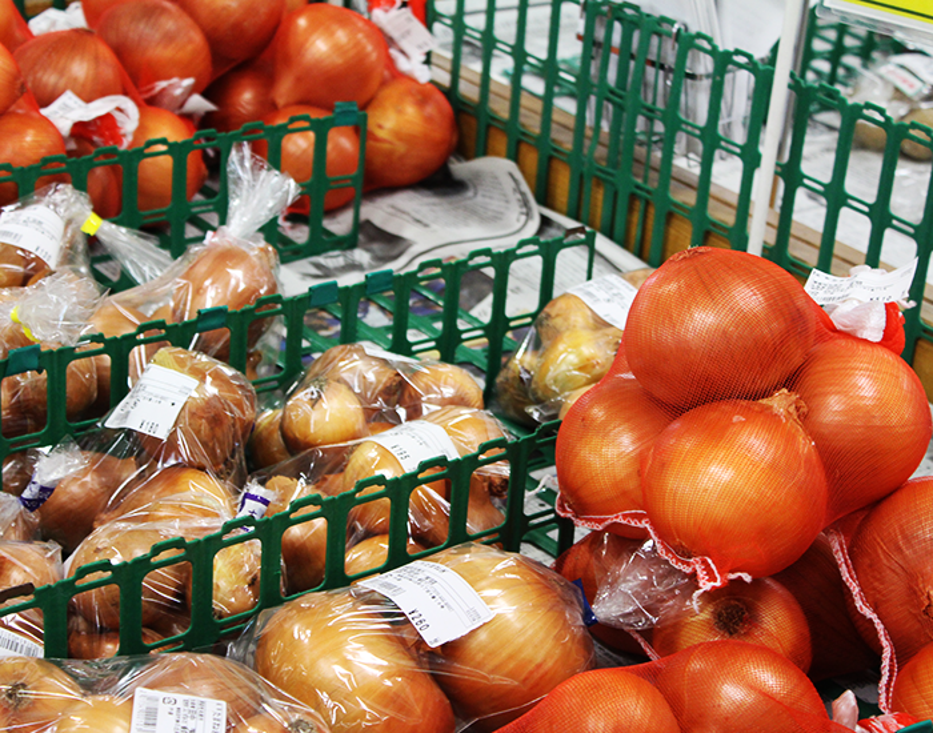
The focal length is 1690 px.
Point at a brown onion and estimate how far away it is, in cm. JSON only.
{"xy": [717, 327], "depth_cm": 79.8}
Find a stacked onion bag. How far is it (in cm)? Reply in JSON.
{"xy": [737, 420], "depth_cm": 78.4}
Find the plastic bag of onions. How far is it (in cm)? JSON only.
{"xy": [567, 348], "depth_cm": 104.2}
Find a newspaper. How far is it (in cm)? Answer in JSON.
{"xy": [425, 224], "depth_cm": 136.3}
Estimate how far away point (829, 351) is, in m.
0.819
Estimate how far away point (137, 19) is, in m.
1.292
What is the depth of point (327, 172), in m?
1.323
